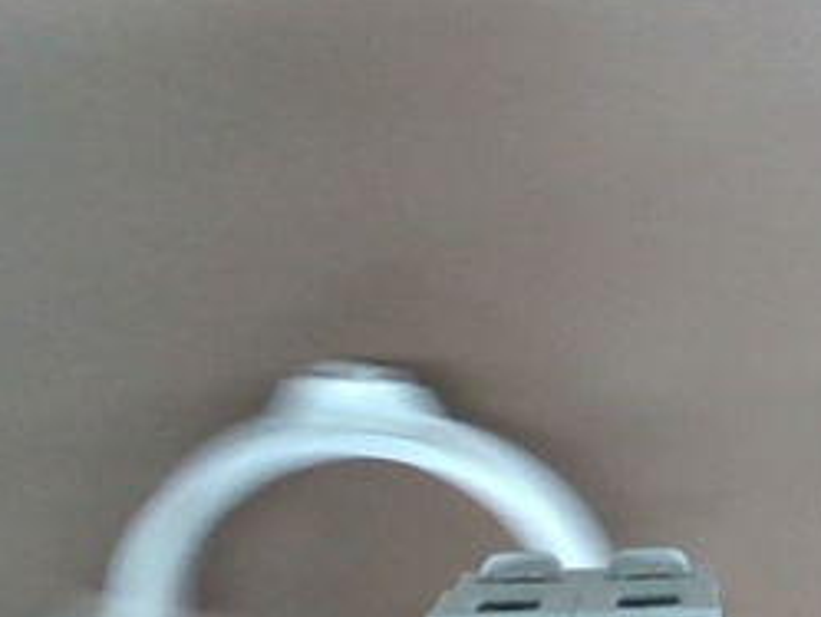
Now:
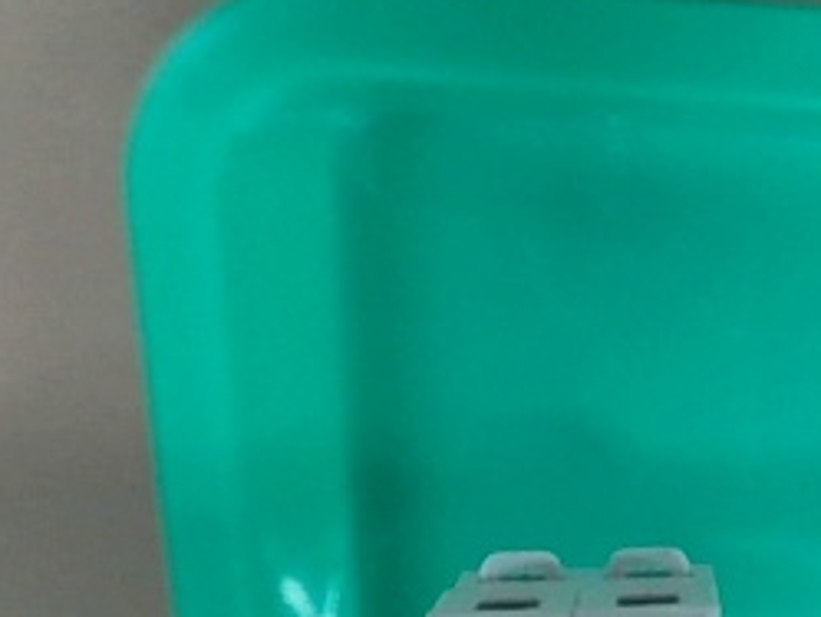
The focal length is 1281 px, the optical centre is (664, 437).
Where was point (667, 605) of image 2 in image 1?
moved
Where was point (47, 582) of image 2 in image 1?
out of view
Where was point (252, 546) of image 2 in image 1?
out of view
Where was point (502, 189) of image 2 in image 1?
out of view
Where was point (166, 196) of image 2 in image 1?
out of view
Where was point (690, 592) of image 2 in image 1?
moved
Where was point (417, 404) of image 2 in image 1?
out of view
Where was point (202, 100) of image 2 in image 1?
out of view
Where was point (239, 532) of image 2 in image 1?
out of view
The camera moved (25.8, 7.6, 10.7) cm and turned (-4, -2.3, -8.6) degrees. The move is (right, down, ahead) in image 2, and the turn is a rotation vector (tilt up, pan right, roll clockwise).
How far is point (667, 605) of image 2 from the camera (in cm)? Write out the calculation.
Same point in image 1: it moved, so can't triangulate
Depth ≈ 16.0 cm
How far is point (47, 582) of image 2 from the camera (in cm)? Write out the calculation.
Same point in image 1: out of view, so can't triangulate
Depth ≈ 26.4 cm
